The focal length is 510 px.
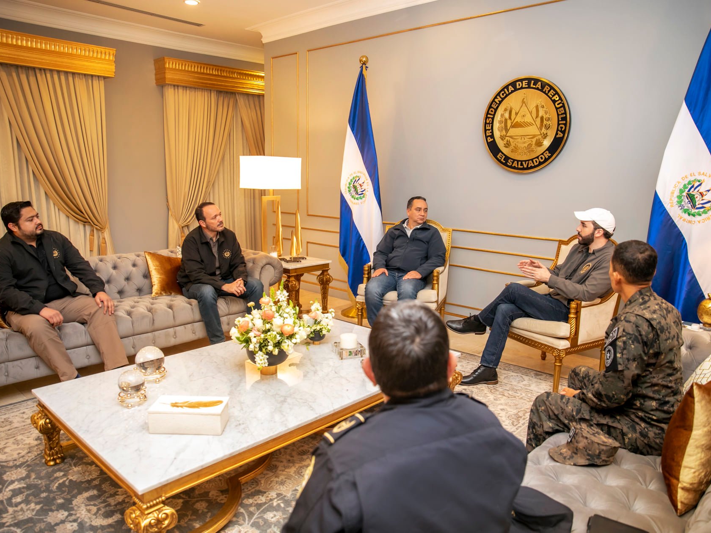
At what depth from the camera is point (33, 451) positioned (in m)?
2.57

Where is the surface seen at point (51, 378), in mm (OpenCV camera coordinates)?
(-2058, 762, 3518)

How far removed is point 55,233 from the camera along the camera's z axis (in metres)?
3.58

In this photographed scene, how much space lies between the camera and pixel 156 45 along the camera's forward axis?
6069 millimetres

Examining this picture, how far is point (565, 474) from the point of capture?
5.82 ft

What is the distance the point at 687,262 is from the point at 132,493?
327 cm

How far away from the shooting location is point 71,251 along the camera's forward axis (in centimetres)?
361

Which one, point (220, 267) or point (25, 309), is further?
point (220, 267)

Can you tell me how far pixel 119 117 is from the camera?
584 centimetres

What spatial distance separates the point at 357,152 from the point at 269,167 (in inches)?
34.0

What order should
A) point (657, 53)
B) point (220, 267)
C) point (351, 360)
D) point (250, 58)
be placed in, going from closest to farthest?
1. point (351, 360)
2. point (657, 53)
3. point (220, 267)
4. point (250, 58)

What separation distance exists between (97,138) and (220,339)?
307 centimetres

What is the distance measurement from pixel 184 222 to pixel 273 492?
4.81 metres

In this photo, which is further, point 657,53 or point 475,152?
point 475,152

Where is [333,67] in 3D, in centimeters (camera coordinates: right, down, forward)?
(-23, -209, 539)

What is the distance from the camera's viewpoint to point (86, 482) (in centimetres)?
231

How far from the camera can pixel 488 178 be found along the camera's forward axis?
4332 mm

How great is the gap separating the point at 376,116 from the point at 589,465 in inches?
157

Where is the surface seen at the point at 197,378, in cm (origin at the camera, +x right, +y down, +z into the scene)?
(-78, 55, 255)

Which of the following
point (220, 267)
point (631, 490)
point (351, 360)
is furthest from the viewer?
point (220, 267)

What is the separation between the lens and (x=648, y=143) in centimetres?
351

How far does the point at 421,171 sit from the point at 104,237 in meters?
3.59

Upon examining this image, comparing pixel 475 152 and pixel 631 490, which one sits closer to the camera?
pixel 631 490
